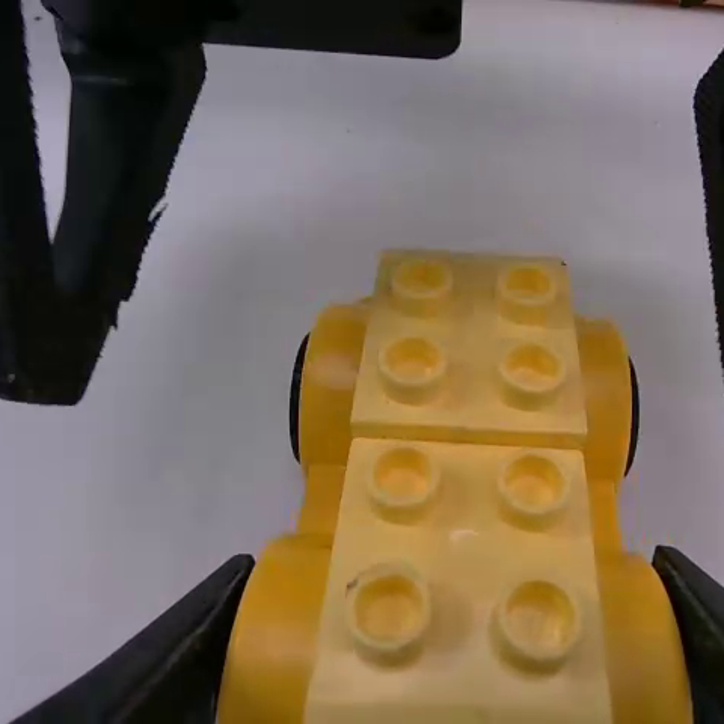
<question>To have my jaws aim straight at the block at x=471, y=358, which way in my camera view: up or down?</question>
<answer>up</answer>
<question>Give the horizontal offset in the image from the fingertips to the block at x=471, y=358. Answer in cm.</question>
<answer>0.2 to the right</answer>
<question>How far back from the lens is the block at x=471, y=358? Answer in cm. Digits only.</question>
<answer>8.6</answer>
